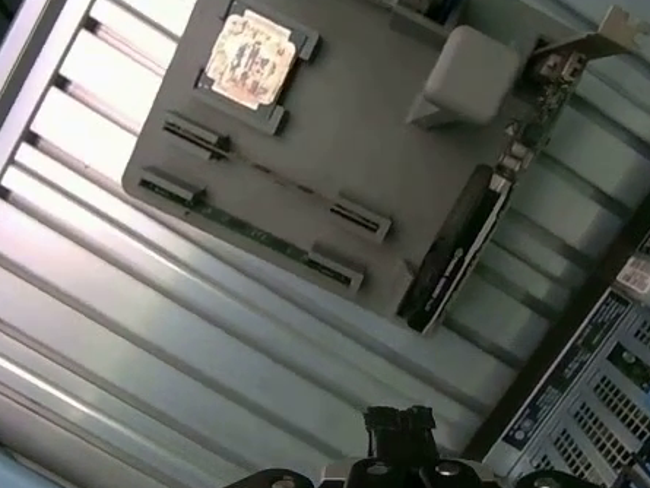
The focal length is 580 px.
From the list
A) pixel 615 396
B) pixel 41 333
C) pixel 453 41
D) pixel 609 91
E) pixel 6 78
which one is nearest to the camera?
pixel 453 41

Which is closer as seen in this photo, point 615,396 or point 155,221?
point 615,396

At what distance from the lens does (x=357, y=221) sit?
0.337 m

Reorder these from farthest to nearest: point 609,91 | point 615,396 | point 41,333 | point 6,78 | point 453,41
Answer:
point 41,333 > point 6,78 > point 609,91 > point 615,396 > point 453,41

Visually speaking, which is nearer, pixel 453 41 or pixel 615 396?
pixel 453 41

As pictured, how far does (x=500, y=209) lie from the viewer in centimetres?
27.6

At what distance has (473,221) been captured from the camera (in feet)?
0.913

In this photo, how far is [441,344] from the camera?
37.4cm

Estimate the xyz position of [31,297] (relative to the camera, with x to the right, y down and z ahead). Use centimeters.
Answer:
(-19.1, 3.5, 38.6)

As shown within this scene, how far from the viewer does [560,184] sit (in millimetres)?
351

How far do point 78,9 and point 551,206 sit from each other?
314mm

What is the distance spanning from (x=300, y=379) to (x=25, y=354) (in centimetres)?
18.3

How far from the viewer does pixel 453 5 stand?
0.944 feet

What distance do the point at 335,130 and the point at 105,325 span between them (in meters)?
0.196

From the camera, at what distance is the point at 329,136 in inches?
13.66

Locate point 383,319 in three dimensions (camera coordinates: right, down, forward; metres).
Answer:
(0.038, 0.049, 0.373)

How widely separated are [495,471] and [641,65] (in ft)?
0.894

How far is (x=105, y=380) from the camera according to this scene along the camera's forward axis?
0.393 m

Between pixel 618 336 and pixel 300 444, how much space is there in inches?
8.58

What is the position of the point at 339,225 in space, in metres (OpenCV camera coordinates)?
(0.009, -0.011, 0.354)

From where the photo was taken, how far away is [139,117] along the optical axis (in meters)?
0.361

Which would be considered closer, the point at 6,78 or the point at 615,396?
the point at 615,396

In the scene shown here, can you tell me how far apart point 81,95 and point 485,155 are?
251mm
